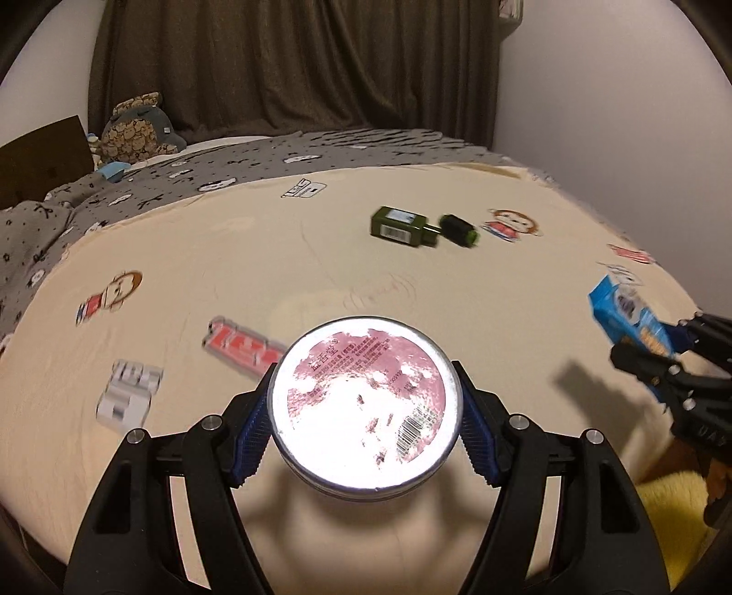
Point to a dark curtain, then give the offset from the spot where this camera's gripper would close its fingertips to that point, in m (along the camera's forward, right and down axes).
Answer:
[298,64], offset (0.940, -0.354, -1.232)

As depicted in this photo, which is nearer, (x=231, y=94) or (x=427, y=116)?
(x=231, y=94)

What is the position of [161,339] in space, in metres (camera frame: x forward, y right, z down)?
(0.206, -0.186, 0.040)

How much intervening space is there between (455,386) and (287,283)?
21.2cm

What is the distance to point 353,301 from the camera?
0.814 ft

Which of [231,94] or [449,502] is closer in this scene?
[449,502]

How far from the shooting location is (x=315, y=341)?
0.099m

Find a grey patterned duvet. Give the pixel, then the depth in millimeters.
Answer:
[137,192], 578 millimeters

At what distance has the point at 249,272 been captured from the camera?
0.927 ft

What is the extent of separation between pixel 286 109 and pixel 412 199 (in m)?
1.207

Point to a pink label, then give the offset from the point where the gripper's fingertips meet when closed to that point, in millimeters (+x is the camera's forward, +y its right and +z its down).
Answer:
(364, 408), offset (-46, 0, 1)

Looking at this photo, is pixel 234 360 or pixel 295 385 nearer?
pixel 295 385

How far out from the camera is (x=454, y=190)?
0.478 m

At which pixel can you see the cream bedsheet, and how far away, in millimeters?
(275, 256), 304 millimeters

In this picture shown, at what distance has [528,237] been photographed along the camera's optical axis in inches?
14.00

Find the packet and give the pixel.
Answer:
(629,316)

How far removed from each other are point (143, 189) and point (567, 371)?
0.989 metres

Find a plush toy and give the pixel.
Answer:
(137,131)

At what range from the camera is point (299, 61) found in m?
1.062

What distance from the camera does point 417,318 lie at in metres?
0.234

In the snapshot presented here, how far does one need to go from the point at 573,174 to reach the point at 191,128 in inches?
84.12

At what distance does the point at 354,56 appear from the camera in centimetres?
106.8

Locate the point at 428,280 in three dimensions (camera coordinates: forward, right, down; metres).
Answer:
(0.274, 0.062, -0.015)
